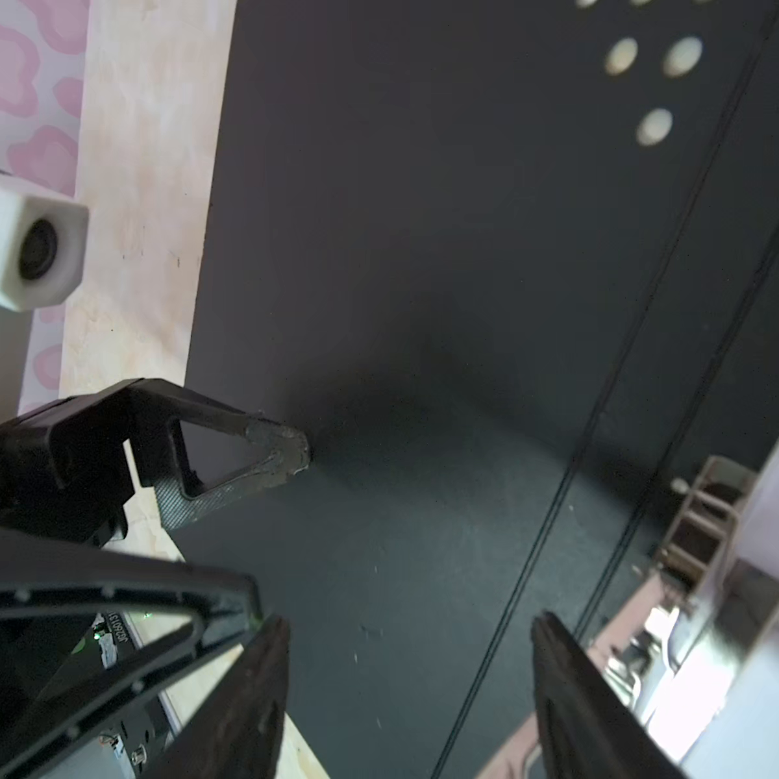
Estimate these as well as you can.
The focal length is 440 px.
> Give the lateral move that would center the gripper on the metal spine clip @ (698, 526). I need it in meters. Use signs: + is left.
-0.072
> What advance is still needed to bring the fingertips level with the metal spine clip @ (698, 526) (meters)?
0.018
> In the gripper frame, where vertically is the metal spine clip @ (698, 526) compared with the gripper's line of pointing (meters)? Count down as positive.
-0.013
